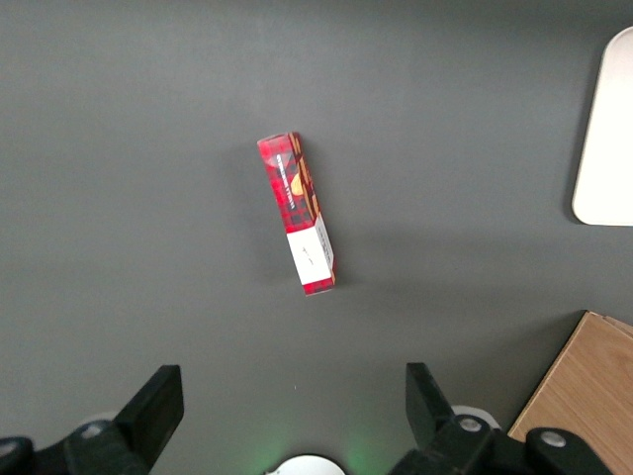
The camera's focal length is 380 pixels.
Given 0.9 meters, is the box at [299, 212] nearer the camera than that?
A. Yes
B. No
A
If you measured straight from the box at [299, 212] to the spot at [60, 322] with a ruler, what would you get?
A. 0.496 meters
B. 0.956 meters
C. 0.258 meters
A
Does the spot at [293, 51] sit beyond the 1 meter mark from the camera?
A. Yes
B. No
B
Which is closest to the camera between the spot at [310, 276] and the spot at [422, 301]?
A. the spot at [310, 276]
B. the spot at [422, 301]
A
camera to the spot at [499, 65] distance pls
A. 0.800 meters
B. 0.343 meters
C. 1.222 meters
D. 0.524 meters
D
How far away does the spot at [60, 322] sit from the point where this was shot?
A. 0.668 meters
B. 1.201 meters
A
